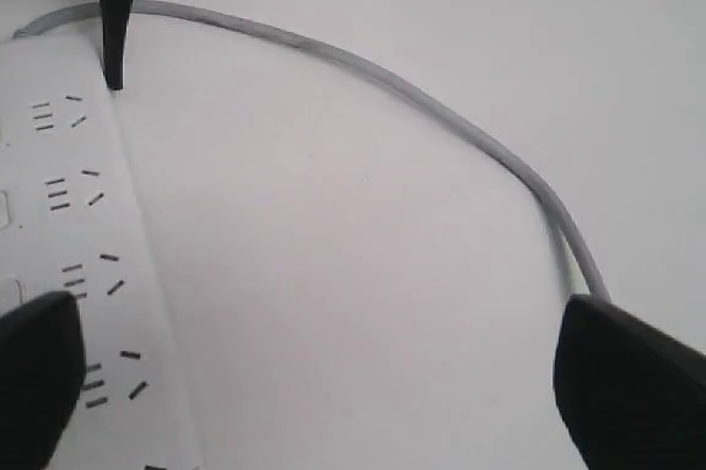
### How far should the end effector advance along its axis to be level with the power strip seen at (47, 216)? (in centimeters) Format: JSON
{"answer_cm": 12.8}

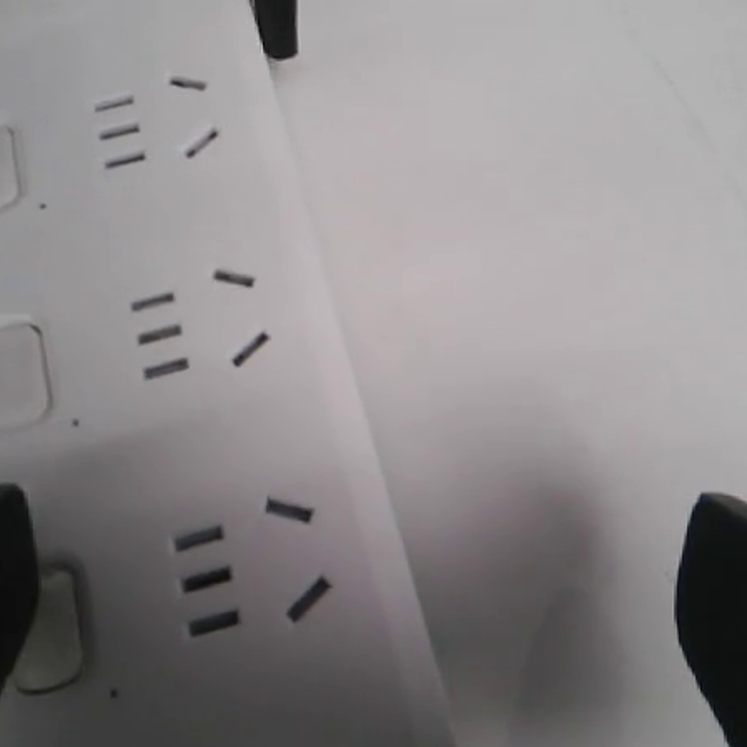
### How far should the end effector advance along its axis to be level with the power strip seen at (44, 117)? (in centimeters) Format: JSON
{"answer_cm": 4.9}

